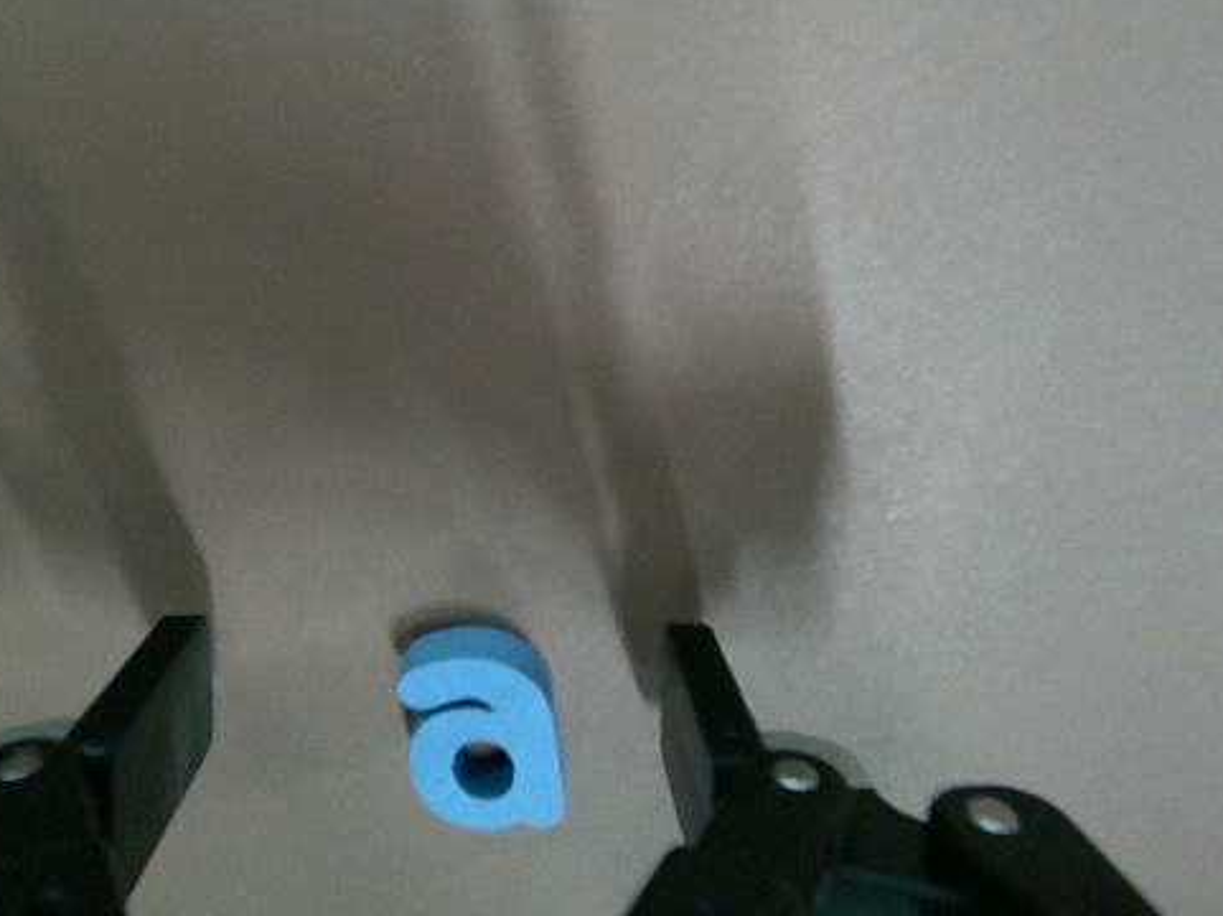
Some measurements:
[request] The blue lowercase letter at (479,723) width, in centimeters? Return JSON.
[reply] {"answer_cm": 2.3}
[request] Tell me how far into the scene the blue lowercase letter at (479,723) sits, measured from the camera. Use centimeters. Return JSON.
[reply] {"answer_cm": 14.9}
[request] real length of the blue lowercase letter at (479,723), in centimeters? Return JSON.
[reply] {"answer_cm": 3.4}
